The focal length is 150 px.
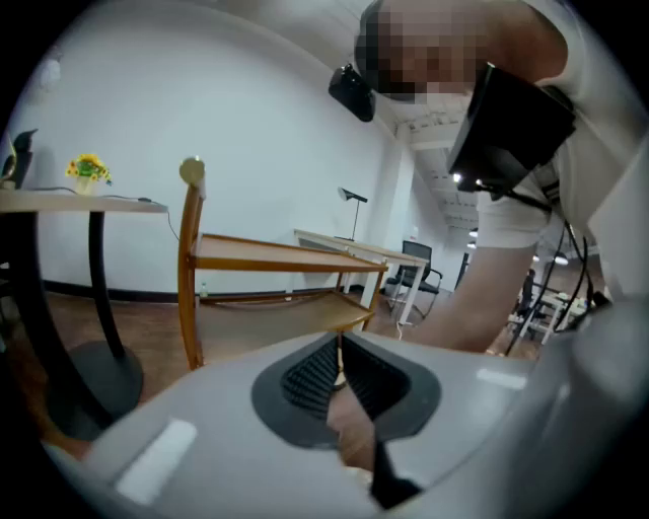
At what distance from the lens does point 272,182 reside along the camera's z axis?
115.3 cm

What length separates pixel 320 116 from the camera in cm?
119.1

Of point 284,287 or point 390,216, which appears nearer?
point 284,287

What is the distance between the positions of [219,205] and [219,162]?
31.0 centimetres

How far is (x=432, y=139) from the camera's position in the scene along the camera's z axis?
1.707 m

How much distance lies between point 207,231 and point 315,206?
988 millimetres

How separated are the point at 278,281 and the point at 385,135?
2500 millimetres

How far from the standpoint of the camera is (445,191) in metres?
3.511

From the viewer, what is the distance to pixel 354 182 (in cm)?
171.3

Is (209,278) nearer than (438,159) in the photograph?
Yes

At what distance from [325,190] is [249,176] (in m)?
0.741

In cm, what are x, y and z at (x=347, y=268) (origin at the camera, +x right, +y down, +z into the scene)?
(5.4, 2.6, 39.6)

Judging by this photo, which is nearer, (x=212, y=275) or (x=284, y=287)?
(x=212, y=275)

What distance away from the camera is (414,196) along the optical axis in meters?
2.886

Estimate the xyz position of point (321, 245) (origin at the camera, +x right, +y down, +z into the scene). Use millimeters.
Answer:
(-48, -129, 1598)

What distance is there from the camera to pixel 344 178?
1605 millimetres

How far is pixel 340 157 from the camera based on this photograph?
1485 millimetres

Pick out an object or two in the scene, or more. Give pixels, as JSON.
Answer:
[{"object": "shelf", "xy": [275, 254]}]
